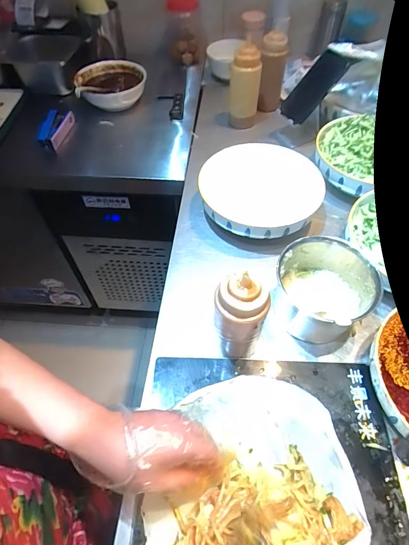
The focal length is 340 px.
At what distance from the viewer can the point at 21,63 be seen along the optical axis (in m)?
0.821

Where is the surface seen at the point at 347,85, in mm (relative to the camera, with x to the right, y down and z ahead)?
(335, -439, 796)

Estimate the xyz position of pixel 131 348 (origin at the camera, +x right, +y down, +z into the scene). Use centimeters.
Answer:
(-28.8, 30.3, 134.5)

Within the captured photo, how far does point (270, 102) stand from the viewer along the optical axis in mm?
890

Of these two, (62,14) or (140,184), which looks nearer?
(140,184)

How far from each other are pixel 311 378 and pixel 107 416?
0.273 meters

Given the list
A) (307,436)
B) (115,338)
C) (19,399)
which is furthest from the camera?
(115,338)

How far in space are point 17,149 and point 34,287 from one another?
51.0 centimetres

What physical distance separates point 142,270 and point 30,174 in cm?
40.4

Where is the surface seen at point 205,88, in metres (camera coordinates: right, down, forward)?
(0.004, -0.535, 0.986)

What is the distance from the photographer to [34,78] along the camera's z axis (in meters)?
0.866

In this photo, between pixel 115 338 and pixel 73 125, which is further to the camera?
pixel 115 338

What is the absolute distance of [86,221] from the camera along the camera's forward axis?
2.891 ft

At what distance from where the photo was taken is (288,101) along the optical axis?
0.792 metres

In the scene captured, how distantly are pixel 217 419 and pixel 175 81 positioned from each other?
3.395ft

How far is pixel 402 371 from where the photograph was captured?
0.437 m

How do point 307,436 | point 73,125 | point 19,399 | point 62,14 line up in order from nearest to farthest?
point 19,399, point 307,436, point 73,125, point 62,14

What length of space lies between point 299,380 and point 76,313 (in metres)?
1.186

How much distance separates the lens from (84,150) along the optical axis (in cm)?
81.0

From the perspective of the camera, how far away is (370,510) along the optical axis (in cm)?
37.5

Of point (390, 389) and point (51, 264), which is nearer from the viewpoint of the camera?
point (390, 389)

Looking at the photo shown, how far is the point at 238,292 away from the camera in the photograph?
37.6 centimetres

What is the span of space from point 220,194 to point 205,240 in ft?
0.337
